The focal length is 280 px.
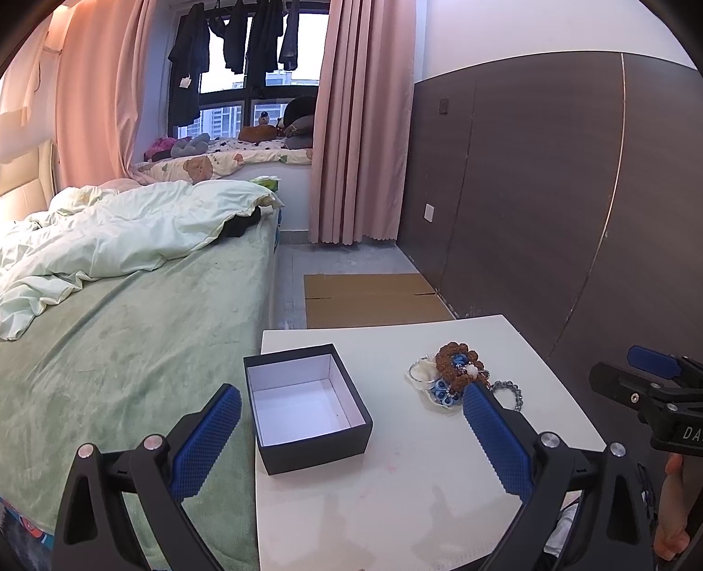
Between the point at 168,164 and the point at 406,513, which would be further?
the point at 168,164

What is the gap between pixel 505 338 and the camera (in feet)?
1.453

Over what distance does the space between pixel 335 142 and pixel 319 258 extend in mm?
731

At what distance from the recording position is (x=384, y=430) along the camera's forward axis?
286 millimetres

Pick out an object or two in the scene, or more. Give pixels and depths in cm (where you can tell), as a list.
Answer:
- dark panelled wall (579,196): 57.4 cm
- brown bead bracelet (457,366)
- white table (398,491): 21.7 cm
- open black box (306,403): 30.9 cm

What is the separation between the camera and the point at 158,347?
0.355 m

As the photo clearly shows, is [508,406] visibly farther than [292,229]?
No

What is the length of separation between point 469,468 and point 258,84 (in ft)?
8.338

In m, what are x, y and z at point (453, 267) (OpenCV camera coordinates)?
(0.496, -0.094, 1.300)

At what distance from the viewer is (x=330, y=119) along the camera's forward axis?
57.26 inches

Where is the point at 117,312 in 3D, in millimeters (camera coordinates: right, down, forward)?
(-469, 44, 413)

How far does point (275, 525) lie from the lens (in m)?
0.175

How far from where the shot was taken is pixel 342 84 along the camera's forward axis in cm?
133.3

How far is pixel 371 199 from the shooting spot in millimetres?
1777

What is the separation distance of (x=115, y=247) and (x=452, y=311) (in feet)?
4.530

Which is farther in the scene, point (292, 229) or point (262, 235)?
point (292, 229)

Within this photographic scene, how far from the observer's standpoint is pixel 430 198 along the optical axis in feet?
4.895

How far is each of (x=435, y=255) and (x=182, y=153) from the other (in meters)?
1.923
